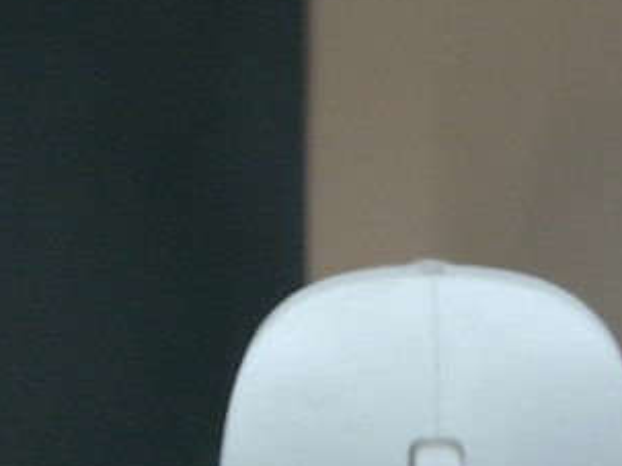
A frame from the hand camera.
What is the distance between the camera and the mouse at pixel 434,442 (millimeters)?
124 mm

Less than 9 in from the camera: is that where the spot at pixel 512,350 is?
yes

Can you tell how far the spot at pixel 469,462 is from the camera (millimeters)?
124 mm

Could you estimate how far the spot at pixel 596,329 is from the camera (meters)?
0.130 m

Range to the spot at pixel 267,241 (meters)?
0.210 m

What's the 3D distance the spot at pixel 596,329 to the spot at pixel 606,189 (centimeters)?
8.6 cm

